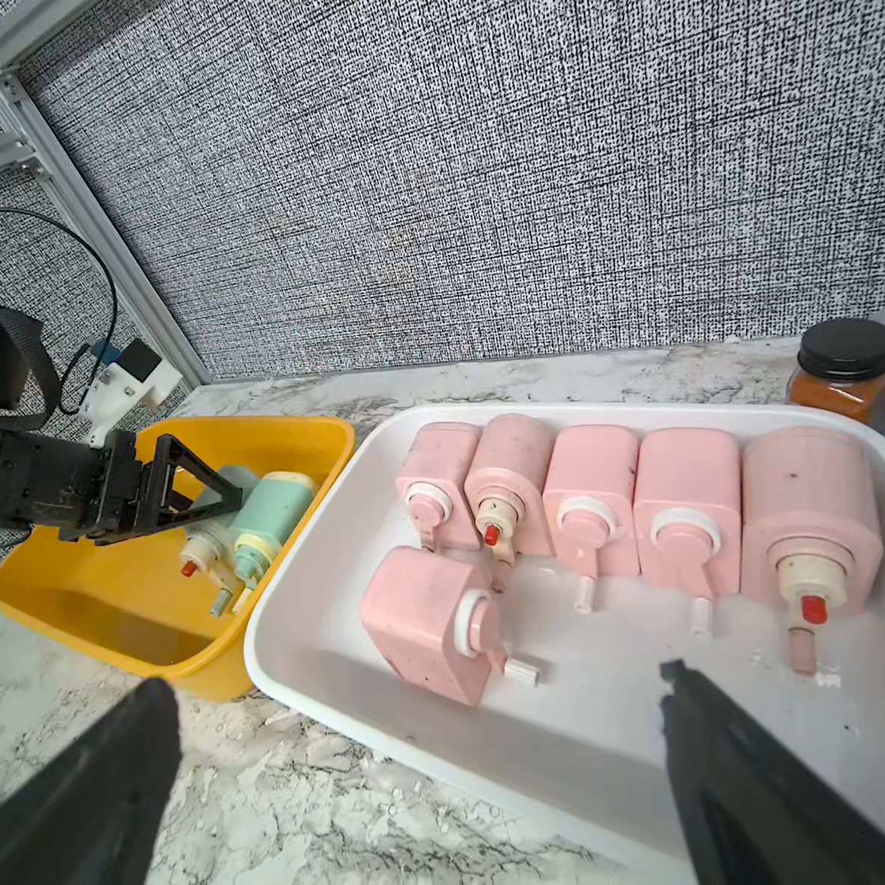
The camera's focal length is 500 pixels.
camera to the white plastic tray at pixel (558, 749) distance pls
About 28.3 centimetres
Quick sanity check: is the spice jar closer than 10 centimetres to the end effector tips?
No
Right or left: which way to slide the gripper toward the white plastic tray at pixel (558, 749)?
Right
